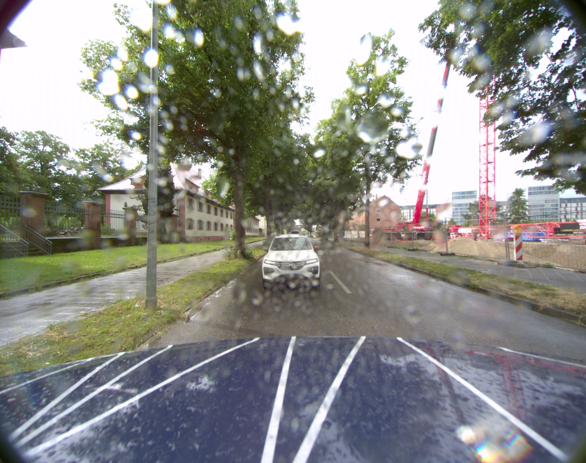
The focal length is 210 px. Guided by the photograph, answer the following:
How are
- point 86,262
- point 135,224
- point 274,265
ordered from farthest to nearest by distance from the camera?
point 135,224
point 86,262
point 274,265

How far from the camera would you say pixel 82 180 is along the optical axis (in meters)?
30.6

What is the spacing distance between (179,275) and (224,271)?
1600mm

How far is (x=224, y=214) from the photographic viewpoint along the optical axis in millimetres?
43242

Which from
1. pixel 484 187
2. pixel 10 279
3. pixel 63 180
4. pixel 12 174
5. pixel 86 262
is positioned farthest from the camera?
pixel 484 187

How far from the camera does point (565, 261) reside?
23.4 meters

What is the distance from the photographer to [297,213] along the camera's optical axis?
68.6 metres

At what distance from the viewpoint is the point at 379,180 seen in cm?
1782

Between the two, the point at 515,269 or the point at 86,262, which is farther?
the point at 86,262

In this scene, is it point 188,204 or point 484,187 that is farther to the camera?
point 484,187

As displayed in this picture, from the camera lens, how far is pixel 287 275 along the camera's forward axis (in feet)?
17.1

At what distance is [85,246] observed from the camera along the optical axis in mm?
14809

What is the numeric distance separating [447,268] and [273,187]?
17.4 metres

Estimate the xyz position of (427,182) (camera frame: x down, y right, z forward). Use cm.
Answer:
(-1090, 2839, 4373)

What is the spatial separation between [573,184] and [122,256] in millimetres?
18148

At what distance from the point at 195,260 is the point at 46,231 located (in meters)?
9.76

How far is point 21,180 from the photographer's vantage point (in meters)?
23.7

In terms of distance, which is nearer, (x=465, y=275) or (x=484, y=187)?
(x=465, y=275)

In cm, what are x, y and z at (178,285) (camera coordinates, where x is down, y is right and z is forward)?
(154, -348, 618)

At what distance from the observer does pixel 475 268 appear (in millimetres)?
8654

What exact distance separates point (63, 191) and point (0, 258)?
26304 mm

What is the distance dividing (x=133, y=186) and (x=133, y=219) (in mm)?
12343

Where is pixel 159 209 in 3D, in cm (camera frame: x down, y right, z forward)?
(-295, -1602, 2453)
